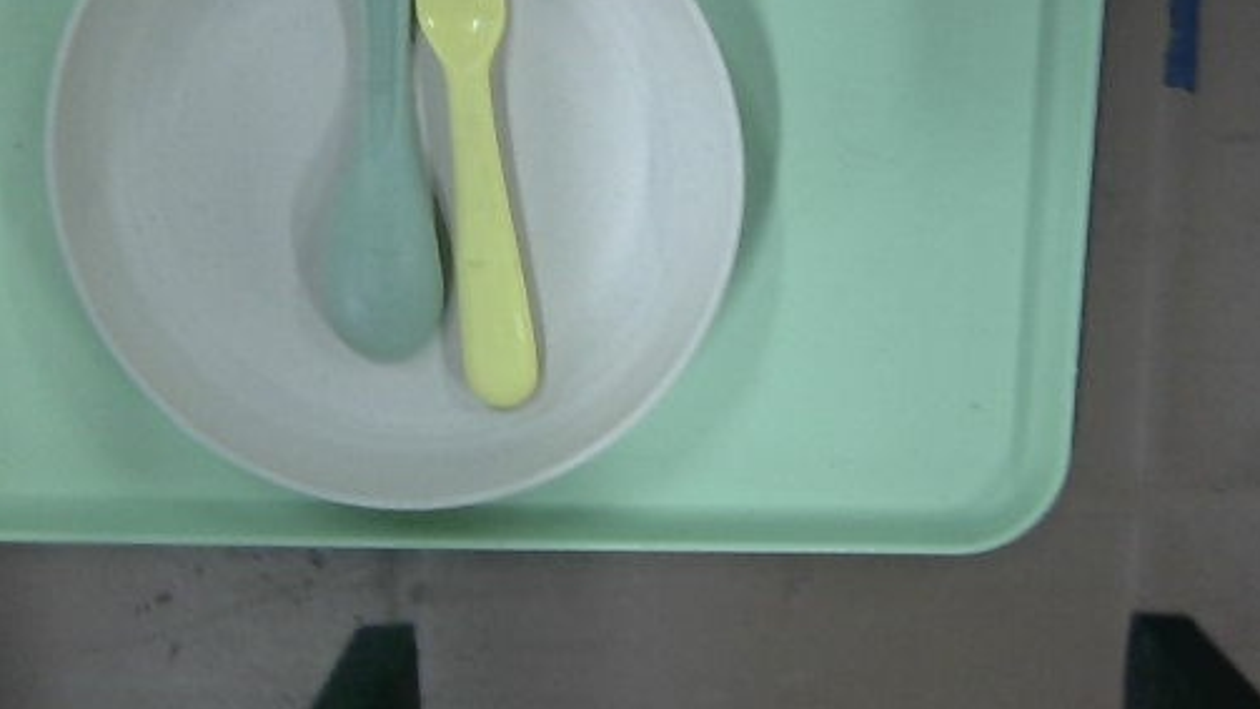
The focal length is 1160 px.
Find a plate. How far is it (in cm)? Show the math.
Location: (204, 91)
Opposite edges: (90, 315), (700, 11)
Size in pixels = √((700 − 90)² + (315 − 11)²) = 682 px
True size ≈ 19.8 cm
Distance = focal length × true size / size in pixels = 1160 × 19.8 / 682 = 33.7 cm
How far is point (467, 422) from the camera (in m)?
0.368
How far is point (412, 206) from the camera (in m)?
0.354
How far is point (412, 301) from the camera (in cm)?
35.8
